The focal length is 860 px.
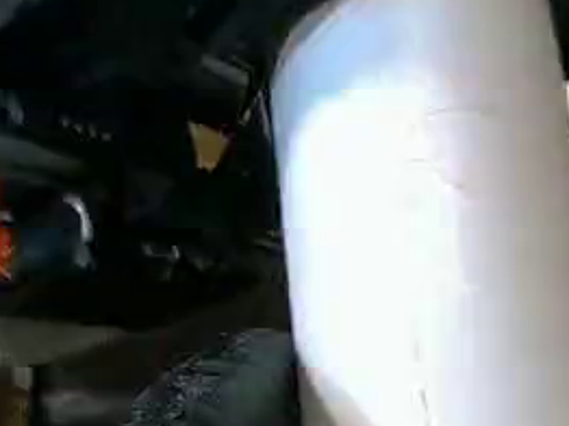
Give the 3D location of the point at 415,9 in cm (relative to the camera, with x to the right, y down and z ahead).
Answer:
(1.5, -2.3, 9.8)

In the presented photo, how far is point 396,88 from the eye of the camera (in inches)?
3.76

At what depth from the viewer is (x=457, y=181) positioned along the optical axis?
0.292ft

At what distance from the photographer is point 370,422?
0.084 meters

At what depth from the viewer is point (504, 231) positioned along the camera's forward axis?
0.087 metres

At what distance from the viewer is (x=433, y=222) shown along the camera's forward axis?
88 millimetres

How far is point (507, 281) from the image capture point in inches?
3.31

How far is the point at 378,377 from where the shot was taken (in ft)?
0.277

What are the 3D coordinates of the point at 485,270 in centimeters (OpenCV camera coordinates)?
(2.0, 0.6, 8.5)

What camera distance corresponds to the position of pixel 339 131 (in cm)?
9.8

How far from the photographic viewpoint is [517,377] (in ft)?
0.261
